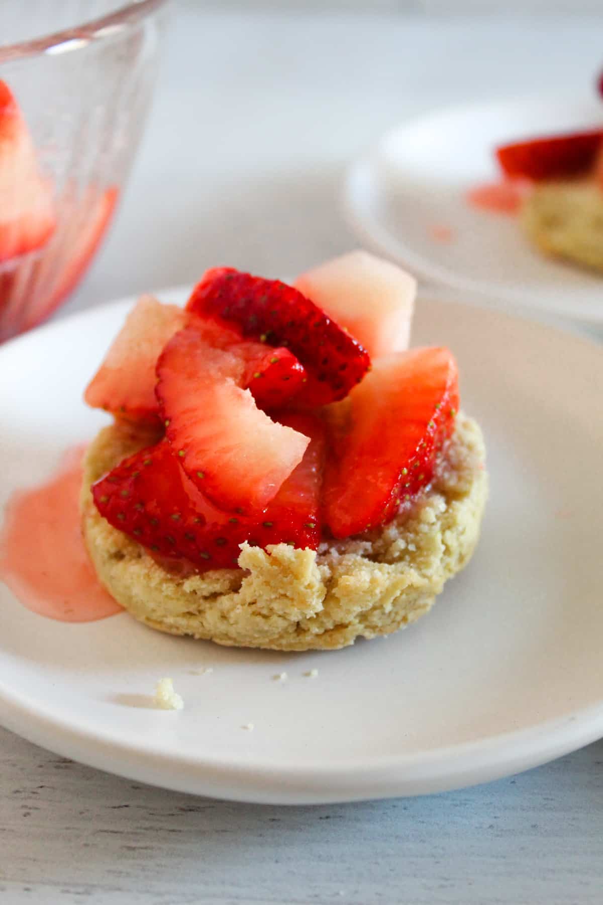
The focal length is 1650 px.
[INFO] the biscuit seen at (x=298, y=576) depth from viewpoint (cm): 27.5
[INFO] the red strawberry slice seen at (x=199, y=522) camera distance (cm): 28.0
[INFO] the strawberry topping pile seen at (x=272, y=413) depth value (cm): 29.6
[INFO] depth reading for the point at (x=377, y=713) (cm): 26.7
[INFO] the point at (x=437, y=412) depth (from camera) (cm): 29.2
[INFO] the point at (x=512, y=635) camera depth (cm): 28.5
